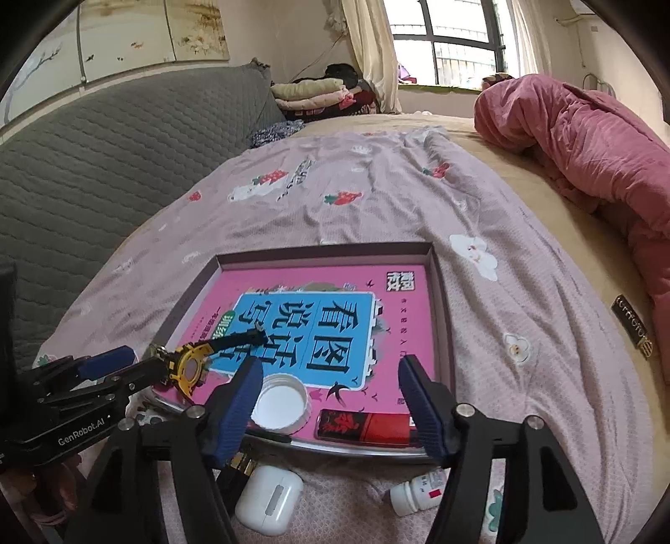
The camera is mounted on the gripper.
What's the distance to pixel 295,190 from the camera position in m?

0.531 meters

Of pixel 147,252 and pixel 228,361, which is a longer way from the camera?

pixel 147,252

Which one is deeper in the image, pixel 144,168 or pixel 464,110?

pixel 464,110

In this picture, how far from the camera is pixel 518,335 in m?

0.203 meters

